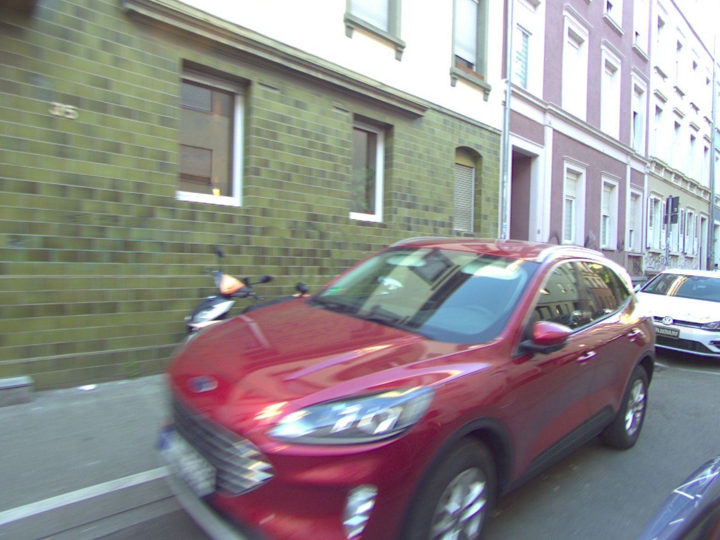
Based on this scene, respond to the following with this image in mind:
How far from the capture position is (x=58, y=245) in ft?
13.9

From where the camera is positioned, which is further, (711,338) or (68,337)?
(711,338)

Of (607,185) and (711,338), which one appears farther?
(607,185)

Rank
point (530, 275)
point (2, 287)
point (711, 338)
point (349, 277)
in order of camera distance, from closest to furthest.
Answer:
point (530, 275), point (349, 277), point (2, 287), point (711, 338)

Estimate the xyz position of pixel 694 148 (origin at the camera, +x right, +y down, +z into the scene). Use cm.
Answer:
(1479, -518, 2145)

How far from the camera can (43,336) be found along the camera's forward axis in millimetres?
4121

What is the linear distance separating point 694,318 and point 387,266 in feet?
21.9

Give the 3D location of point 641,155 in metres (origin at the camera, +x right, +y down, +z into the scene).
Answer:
(9.67, -3.80, 16.50)

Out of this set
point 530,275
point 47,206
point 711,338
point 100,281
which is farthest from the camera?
point 711,338

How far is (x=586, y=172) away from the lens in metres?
13.1

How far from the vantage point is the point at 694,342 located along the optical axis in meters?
7.84

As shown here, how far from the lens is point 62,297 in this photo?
423cm

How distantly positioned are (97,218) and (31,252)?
0.67 m

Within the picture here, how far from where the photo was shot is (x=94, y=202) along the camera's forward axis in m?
4.44

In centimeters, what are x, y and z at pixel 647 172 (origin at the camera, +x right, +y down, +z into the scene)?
(1022, -336, 1709)

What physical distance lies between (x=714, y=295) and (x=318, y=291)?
802cm

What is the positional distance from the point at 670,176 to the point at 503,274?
19.8 meters

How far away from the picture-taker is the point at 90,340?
4.42 meters

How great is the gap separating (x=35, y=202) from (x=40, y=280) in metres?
0.72

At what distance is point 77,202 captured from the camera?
434 cm

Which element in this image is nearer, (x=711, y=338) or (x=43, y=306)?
(x=43, y=306)

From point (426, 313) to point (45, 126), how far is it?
3.98m

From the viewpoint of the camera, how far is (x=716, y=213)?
24376mm
